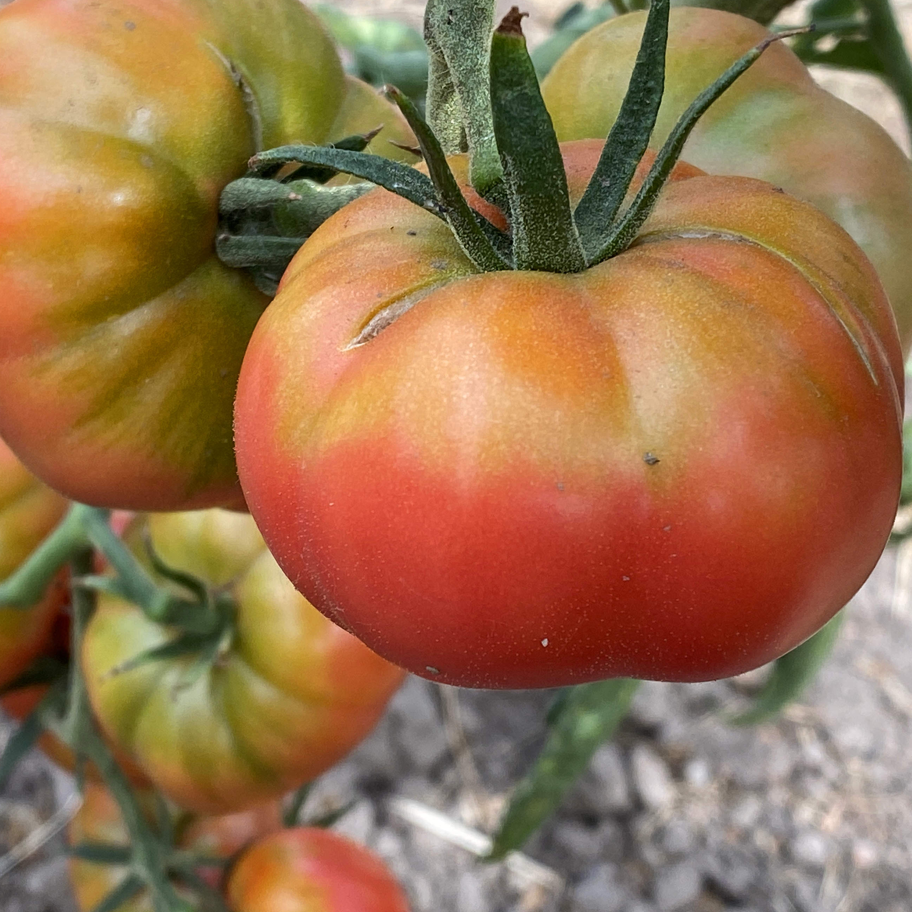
The depth offset of the unripe green tomato at x=119, y=216 relative to the surface at x=825, y=318 is 5 centimetres.
The depth of the surface at x=172, y=94 is 26 centimetres.
The tomato at x=580, y=439 has a depth from the camera of 20 centimetres.
Along the camera's viewing axis, the surface at x=742, y=459 is 20 centimetres out.
From the viewpoint of this photo, the surface at x=686, y=259 is 21 centimetres away.
